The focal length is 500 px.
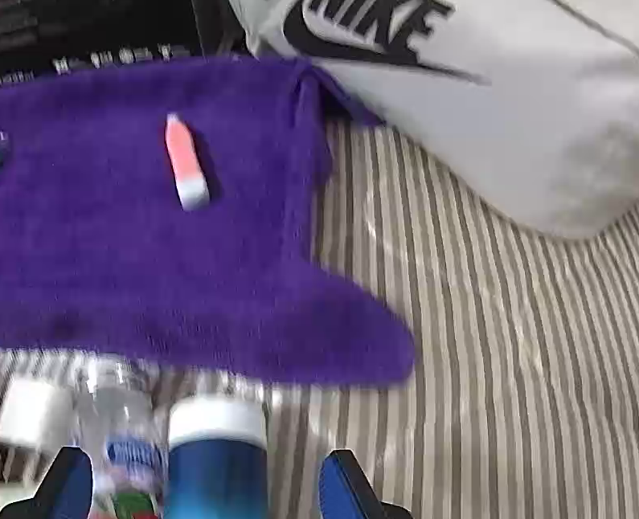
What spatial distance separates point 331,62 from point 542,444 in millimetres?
236

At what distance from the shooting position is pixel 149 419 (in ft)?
0.532

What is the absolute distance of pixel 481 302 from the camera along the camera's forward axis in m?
0.231

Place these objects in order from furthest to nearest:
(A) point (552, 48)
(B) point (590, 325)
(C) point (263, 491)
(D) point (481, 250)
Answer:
(D) point (481, 250) > (B) point (590, 325) > (A) point (552, 48) > (C) point (263, 491)

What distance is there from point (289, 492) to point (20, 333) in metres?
0.141

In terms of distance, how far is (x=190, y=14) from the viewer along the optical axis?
0.349m

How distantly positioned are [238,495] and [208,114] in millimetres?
252

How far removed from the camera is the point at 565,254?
0.838 ft

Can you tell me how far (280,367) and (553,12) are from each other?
19.9 centimetres

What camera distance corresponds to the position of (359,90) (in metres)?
0.288

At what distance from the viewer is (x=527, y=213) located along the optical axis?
252 mm

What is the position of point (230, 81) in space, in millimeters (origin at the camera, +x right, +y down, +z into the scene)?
(-54, -120, 313)

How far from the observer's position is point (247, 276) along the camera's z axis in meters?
0.232

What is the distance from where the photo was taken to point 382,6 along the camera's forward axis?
0.798ft

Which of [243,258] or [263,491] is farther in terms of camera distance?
[243,258]

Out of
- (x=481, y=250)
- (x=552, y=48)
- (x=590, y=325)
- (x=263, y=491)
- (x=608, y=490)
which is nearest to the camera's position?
(x=263, y=491)

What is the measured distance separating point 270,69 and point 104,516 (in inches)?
10.80

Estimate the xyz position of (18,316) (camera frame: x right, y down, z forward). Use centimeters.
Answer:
(-12.9, 2.2, 18.5)

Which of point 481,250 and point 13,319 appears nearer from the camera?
point 13,319

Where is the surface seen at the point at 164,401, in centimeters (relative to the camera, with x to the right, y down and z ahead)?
(-6.4, 5.9, 19.3)

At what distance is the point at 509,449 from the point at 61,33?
429 millimetres

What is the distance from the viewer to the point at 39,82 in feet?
1.044
